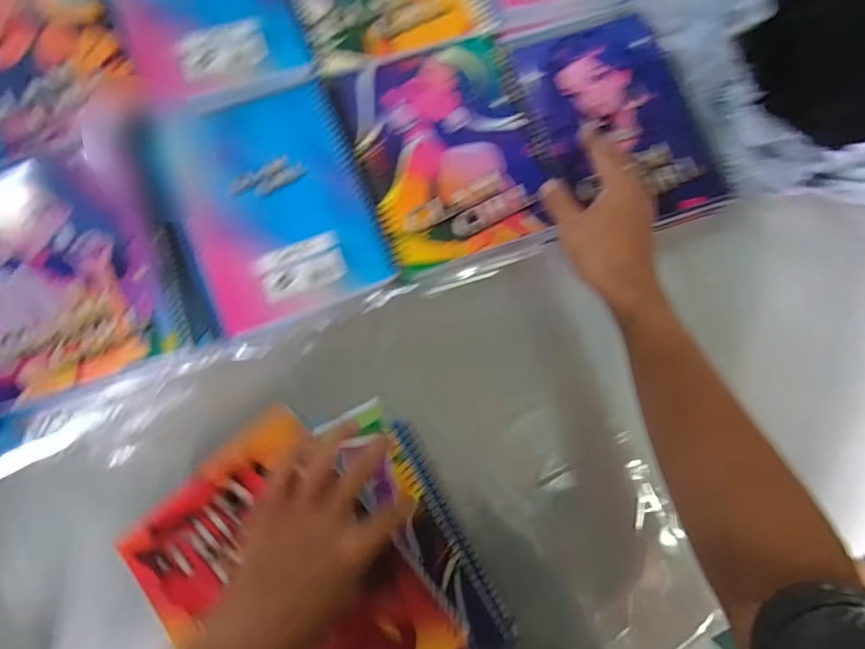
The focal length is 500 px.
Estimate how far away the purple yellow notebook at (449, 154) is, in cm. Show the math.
Edge pixels: (406, 55), (478, 253)
True size: about 18.6 cm
Size in pixels = sqrt((478 - 406)^2 + (253 - 55)^2) = 211 px
Distance from the camera = focal length * true size / size in pixels = 500 * 18.6 / 211 = 44.1 cm
